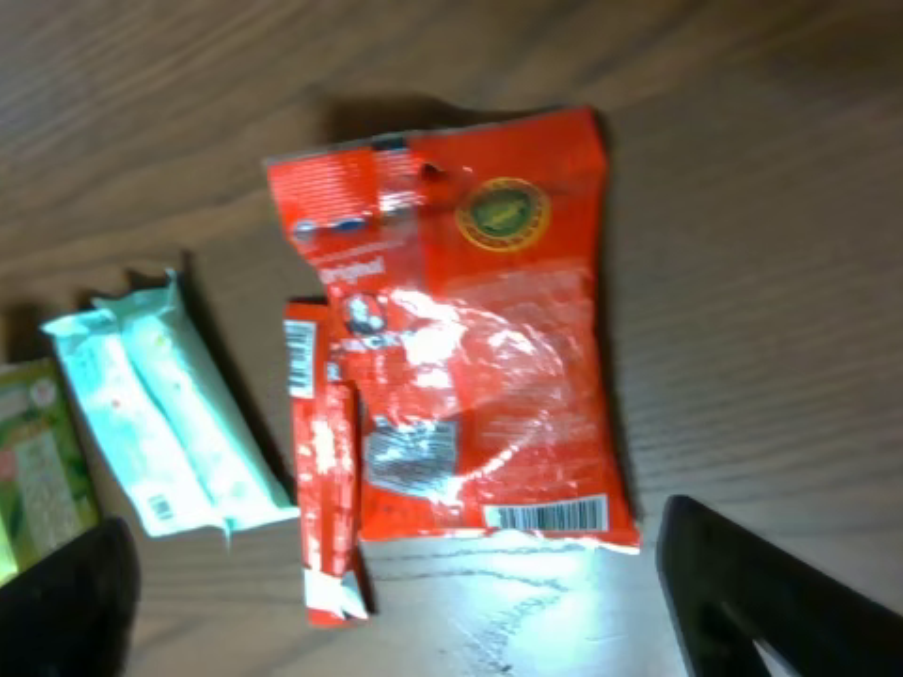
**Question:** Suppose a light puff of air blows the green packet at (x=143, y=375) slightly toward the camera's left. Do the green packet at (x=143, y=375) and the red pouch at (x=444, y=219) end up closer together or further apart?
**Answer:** further apart

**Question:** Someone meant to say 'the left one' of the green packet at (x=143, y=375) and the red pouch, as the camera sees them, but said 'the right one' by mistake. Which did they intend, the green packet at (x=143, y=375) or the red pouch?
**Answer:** the green packet

